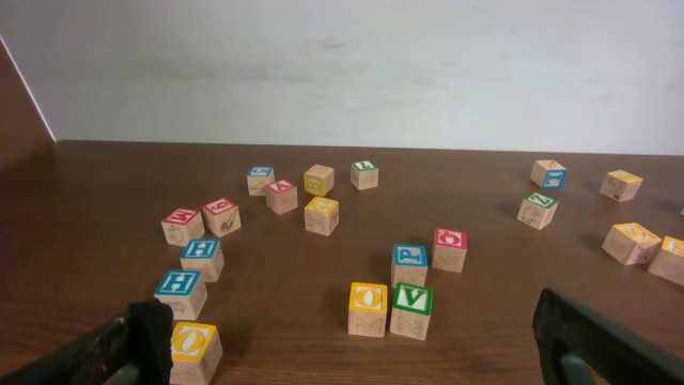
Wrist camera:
if the hand moves 0.1 meters straight ahead, does it still fall short of the block located at x=631, y=244
Reply YES or NO. YES.
Forward distance along the gripper's axis, fingertips to the small cube located at x=182, y=290? Round it. Close to 0.15 meters.
how far left-right is the small cube located at x=182, y=290 relative to the hand
Round it. Close to 0.13 meters to the left.
What direction, left or right, puts the gripper in line with the block located at x=631, y=244? Looks like right.
